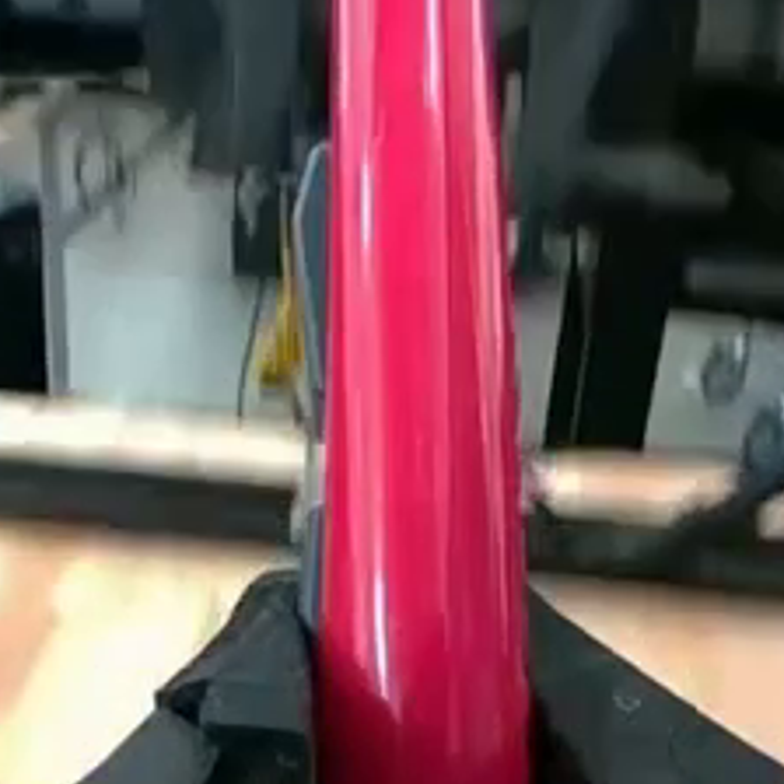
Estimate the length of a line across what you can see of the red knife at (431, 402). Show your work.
True span ≈ 1.4 cm
Opposite edges: (327, 402), (516, 402)
Span in the image = 516 − 327 = 189 px
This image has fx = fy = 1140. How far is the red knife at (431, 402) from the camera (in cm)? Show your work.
Distance = focal length × true span ÷ span in the image = 1140 × 1.4 ÷ 189 = 8.4 cm
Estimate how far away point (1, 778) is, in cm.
52.6
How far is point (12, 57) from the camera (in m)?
0.243
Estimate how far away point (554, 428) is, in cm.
127.8
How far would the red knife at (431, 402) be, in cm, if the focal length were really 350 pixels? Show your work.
Distance = focal length × true span ÷ span in the image = 350 × 1.4 ÷ 189 = 2.6 cm
